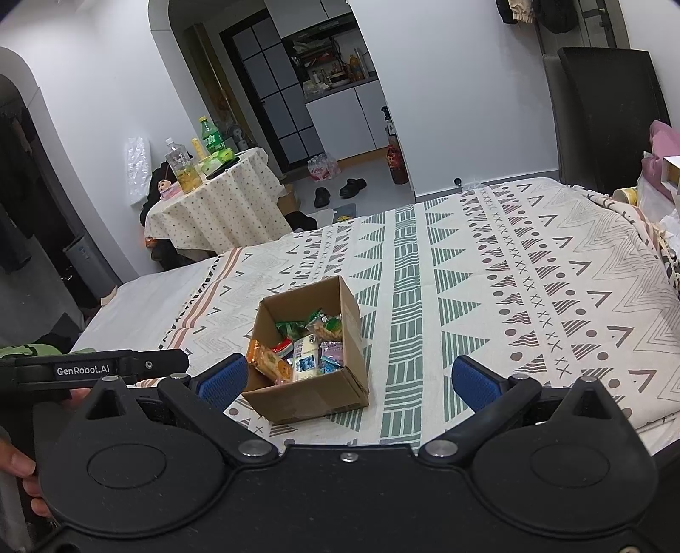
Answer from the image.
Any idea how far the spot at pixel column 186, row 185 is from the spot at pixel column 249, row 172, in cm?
Around 25 cm.

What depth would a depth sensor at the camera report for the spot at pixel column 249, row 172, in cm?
Around 114 cm.

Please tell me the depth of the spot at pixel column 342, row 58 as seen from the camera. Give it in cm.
Around 266 cm.

